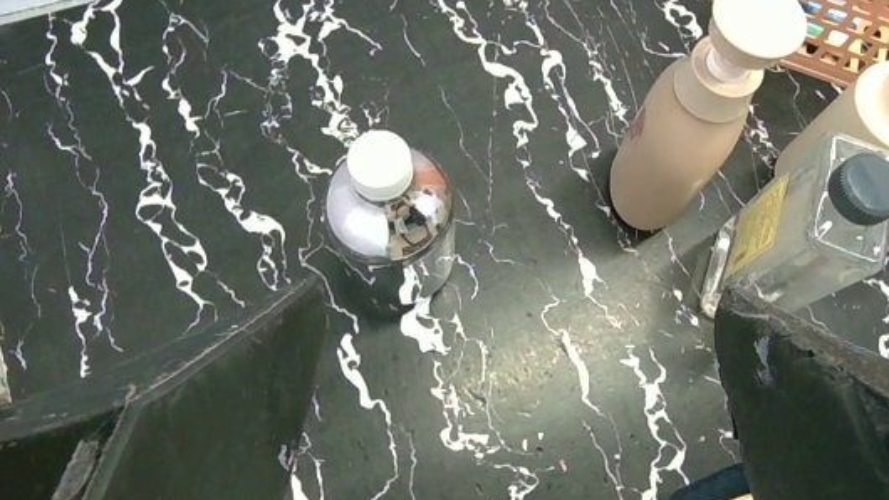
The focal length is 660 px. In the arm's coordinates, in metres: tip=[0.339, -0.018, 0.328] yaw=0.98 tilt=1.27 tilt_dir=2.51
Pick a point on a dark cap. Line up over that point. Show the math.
Dark cap: at (866, 185)
Spot straight below the gripper: (464, 423)
Offset right in the picture ≈ 0.189 m
Offset up in the picture ≈ 0.101 m
Picture right, in the arm's axes = (cos(yaw), sin(yaw)) = (cos(0.98), sin(0.98)) = (0.557, 0.830)
Picture up, in the arm's axes = (-sin(yaw), cos(yaw)) = (-0.830, 0.557)
Move = offset right × picture right + offset up × picture up = 0.189 × (0.557, 0.830) + 0.101 × (-0.830, 0.557) = (0.021, 0.213) m
Target = tip + move = (0.339, -0.018) + (0.021, 0.213) = (0.360, 0.195) m
Length of the move = √(0.021² + 0.213²) = 0.214 m
Lined up before the move (within 0.02 m)? 0.214 ≥ 0.02, so no
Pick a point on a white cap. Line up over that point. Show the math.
White cap: at (378, 156)
Spot straight below the gripper: (464, 423)
Offset right in the picture ≈ -0.054 m
Offset up in the picture ≈ 0.109 m
Picture right, in the arm's axes = (cos(yaw), sin(yaw)) = (cos(0.98), sin(0.98)) = (0.557, 0.830)
Picture up, in the arm's axes = (-sin(yaw), cos(yaw)) = (-0.830, 0.557)
Move = offset right × picture right + offset up × picture up = -0.054 × (0.557, 0.830) + 0.109 × (-0.830, 0.557) = (-0.121, 0.016) m
Target = tip + move = (0.339, -0.018) + (-0.121, 0.016) = (0.218, -0.002) m
Length of the move = √((-0.121)² + 0.016²) = 0.122 m
Lined up before the move (within 0.02 m)? 0.122 ≥ 0.02, so no
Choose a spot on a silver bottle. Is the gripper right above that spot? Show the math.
Silver bottle: at (389, 207)
Spot straight below the gripper: (464, 423)
Offset right in the picture ≈ -0.048 m
Offset up in the picture ≈ 0.095 m
Picture right, in the arm's axes = (cos(yaw), sin(yaw)) = (cos(0.98), sin(0.98)) = (0.557, 0.830)
Picture up, in the arm's axes = (-sin(yaw), cos(yaw)) = (-0.830, 0.557)
Move = offset right × picture right + offset up × picture up = -0.048 × (0.557, 0.830) + 0.095 × (-0.830, 0.557) = (-0.106, 0.013) m
Target = tip + move = (0.339, -0.018) + (-0.106, 0.013) = (0.233, -0.005) m
Length of the move = √((-0.106)² + 0.013²) = 0.107 m
Lined up (within 0.02 m)? 0.107 ≥ 0.02, so no
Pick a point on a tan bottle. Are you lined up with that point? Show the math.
Tan bottle: at (688, 126)
Spot straight below the gripper: (464, 423)
Offset right in the picture ≈ 0.118 m
Offset up in the picture ≈ 0.156 m
Picture right, in the arm's axes = (cos(yaw), sin(yaw)) = (cos(0.98), sin(0.98)) = (0.557, 0.830)
Picture up, in the arm's axes = (-sin(yaw), cos(yaw)) = (-0.830, 0.557)
Move = offset right × picture right + offset up × picture up = 0.118 × (0.557, 0.830) + 0.156 × (-0.830, 0.557) = (-0.064, 0.185) m
Target = tip + move = (0.339, -0.018) + (-0.064, 0.185) = (0.275, 0.167) m
Length of the move = √((-0.064)² + 0.185²) = 0.196 m
Lined up (within 0.02 m)? 0.196 ≥ 0.02, so no
